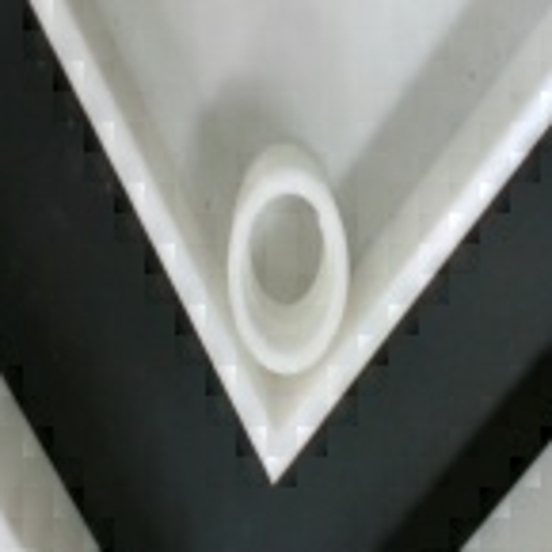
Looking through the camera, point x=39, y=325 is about 7.5in away.
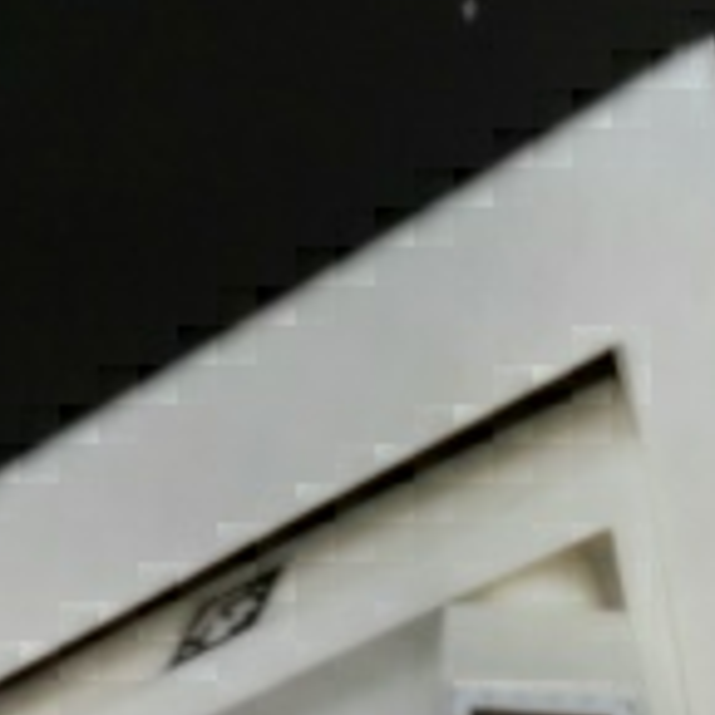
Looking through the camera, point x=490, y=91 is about 6.0in away.
